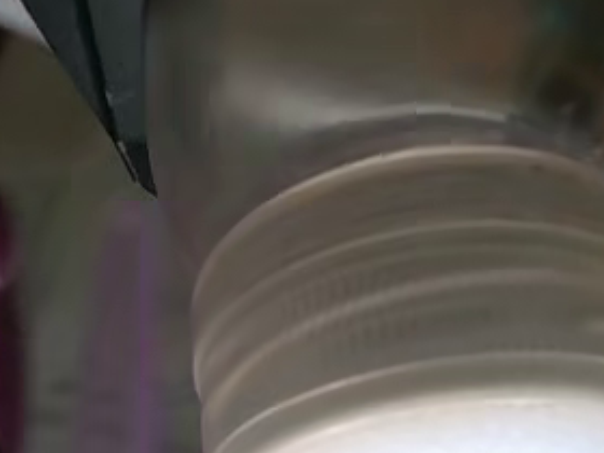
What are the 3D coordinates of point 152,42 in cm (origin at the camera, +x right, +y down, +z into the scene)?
(-1.3, -1.6, 7.5)

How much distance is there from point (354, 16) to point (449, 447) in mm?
33

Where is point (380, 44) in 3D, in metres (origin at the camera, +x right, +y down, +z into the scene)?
(0.006, -0.013, 0.065)

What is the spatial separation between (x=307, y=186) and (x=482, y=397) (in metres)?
0.020

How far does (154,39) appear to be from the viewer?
7.4 centimetres

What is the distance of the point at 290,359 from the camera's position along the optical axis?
0.202 ft

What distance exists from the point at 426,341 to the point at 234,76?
0.088ft

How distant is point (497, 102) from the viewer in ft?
0.217

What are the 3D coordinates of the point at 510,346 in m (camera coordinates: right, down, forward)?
(0.014, 0.008, 0.058)

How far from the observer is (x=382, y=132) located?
2.61 inches

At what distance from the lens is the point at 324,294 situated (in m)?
0.061

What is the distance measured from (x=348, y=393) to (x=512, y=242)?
0.051ft

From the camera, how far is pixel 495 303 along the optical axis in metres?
0.059

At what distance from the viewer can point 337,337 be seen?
0.197 ft

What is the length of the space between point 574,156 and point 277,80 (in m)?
0.024

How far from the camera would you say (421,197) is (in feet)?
0.201

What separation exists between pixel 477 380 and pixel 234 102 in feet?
0.097

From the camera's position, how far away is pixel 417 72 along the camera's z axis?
2.57 inches
